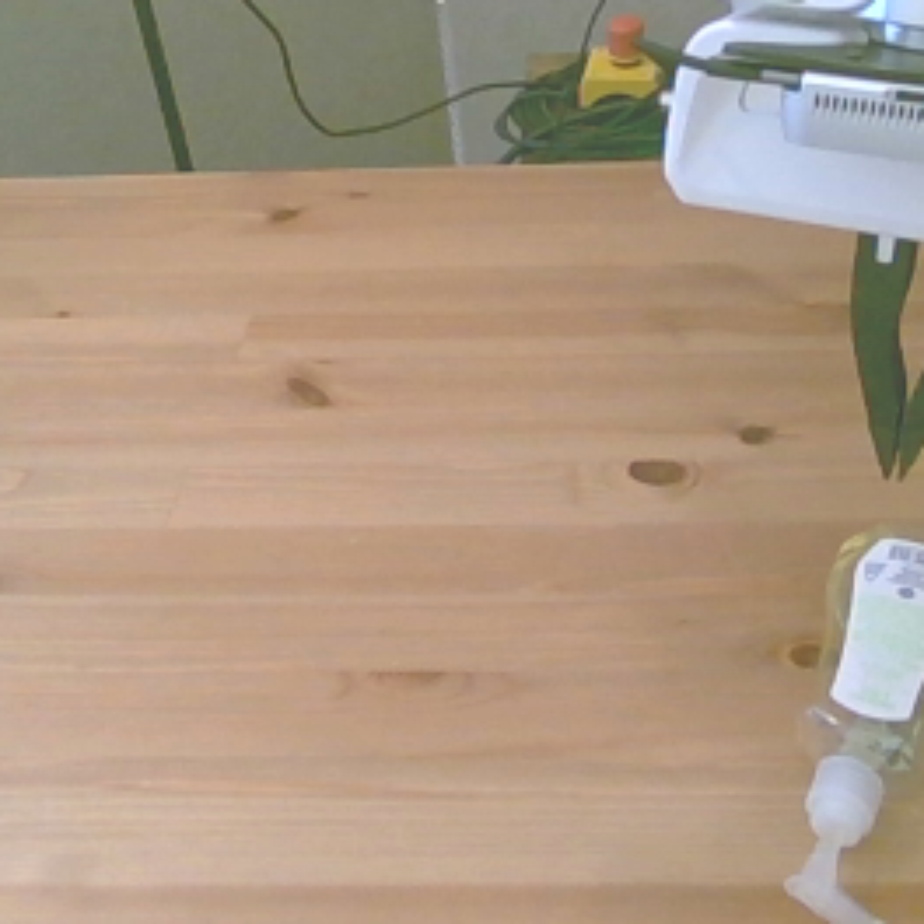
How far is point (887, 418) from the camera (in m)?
0.525
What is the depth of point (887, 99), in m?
0.487
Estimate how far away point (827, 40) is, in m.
0.476
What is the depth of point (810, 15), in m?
0.483
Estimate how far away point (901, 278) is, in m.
0.507
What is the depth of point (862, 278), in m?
0.513
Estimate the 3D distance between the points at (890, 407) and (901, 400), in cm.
0.5
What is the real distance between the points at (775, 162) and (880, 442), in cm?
11.6
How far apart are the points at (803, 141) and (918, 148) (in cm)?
4.1
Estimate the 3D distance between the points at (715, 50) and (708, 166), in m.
0.044
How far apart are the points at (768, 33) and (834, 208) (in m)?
0.068
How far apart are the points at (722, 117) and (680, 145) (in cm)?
1.9
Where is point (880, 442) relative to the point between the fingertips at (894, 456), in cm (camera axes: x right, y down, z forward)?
-0.8, -0.7, -1.1
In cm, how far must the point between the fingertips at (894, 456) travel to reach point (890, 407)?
2.7
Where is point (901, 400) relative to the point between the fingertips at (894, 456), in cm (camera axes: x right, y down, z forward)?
-0.2, -2.4, -1.9
